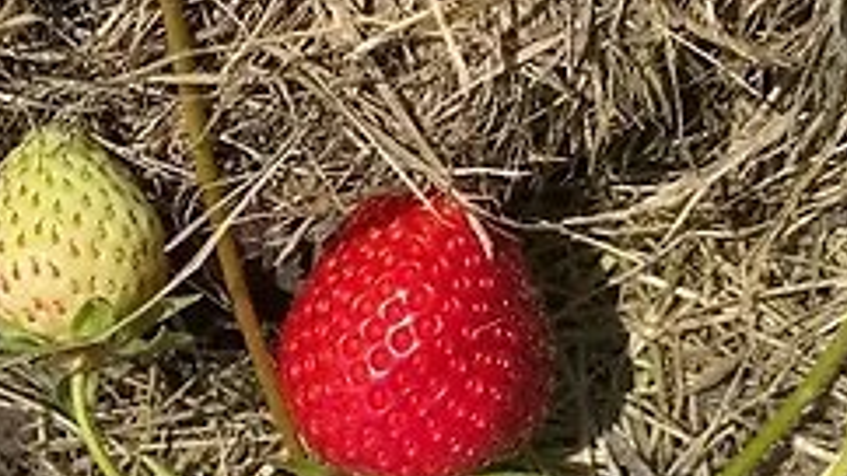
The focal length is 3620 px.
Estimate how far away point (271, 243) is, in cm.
47.7
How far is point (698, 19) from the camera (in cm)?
45.2
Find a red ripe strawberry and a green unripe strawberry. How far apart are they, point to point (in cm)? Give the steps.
Red ripe strawberry: pixel (414, 344), depth: about 45.7 cm
Green unripe strawberry: pixel (68, 239), depth: about 45.6 cm
Gap across the image: about 4.6 cm
Depth gap = 45.7 - 45.6 = 0.1 cm
Straight-line distance = sqrt(gap across the image^2 + depth gap^2) = sqrt(4.6^2 + 0.1^2) = 4.6 cm
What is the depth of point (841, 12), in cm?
44.9
